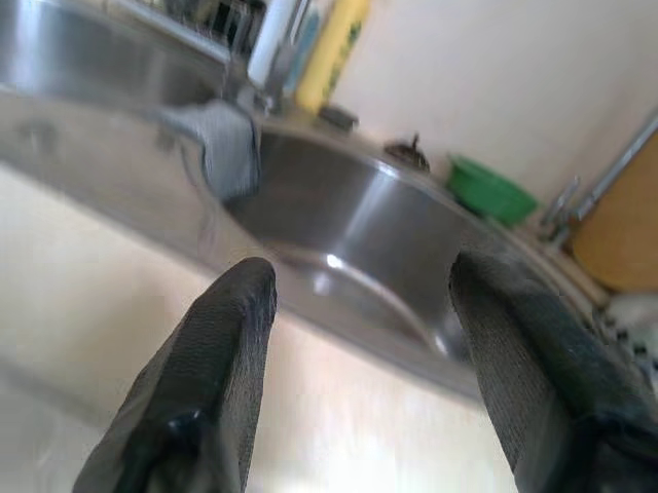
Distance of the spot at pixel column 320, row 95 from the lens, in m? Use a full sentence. From the lens, the spot at pixel column 320, row 95 is about 0.599 meters away.
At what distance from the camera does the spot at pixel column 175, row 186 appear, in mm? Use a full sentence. Relative to the camera, the spot at pixel column 175, row 186 sits at a depth of 249 millimeters.
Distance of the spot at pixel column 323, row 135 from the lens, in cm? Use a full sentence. The distance between the lens and the spot at pixel column 323, row 135 is 55.5 centimeters.
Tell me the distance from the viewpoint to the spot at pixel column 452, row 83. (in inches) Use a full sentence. The spot at pixel column 452, row 83 sits 23.7 inches from the camera.
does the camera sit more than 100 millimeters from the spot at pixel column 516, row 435 No
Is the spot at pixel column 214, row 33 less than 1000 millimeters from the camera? Yes
